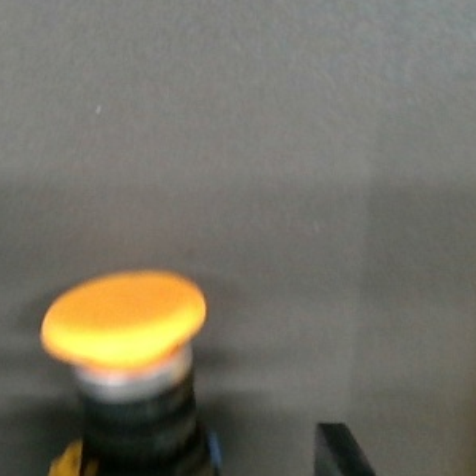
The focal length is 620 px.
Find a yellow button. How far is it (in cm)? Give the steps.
Pixel: (129, 320)
Edge pixels: (43, 320), (202, 320)
Apparent size = 202 - 43 = 159 px
Physical size ~ 3.9 cm
Depth = focal length * physical size / apparent size = 620 * 3.9 / 159 = 15.2 cm
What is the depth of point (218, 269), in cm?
16.5
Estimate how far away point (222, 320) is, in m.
0.169
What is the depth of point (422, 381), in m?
0.175
